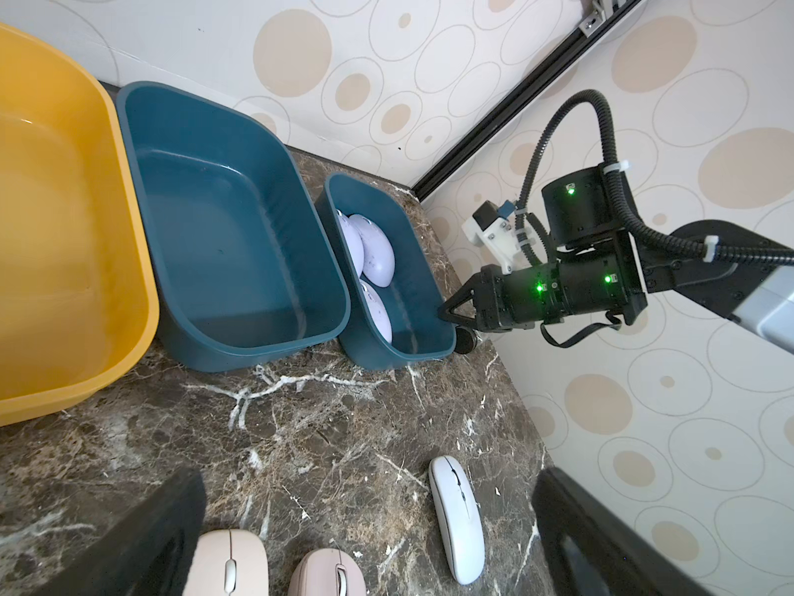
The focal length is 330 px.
**Question:** If I rotate the picture 270 degrees clockwise, is the gripper below or above the white mouse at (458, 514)?
**Answer:** Below

**Question:** From the camera's view, if the gripper moved a little leftward, would the space between it and the white mouse get smaller or larger?
**Answer:** Larger

